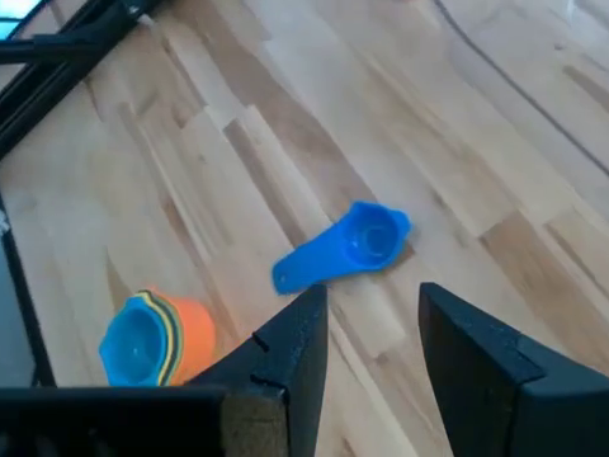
(1) Along the viewing direction, how far away is the point at <416, 75>?
Solution: 36.2 cm.
(2) Taking depth into account, what's the distance between the point at <416, 75> and the point at <281, 292>?
Solution: 23.0 cm.
(3) Report the depth value at the point at <533, 93>.
Solution: 31.5 cm.
(4) the point at <27, 80> vs the point at <358, 411>, which is further away
Solution: The point at <27, 80>.
(5) What's the distance from my viewpoint to the point at <560, 286>?
Solution: 28.1 cm.
(6) If I'm looking through this camera, how far away is the point at <586, 42>?
Solution: 30.4 cm.
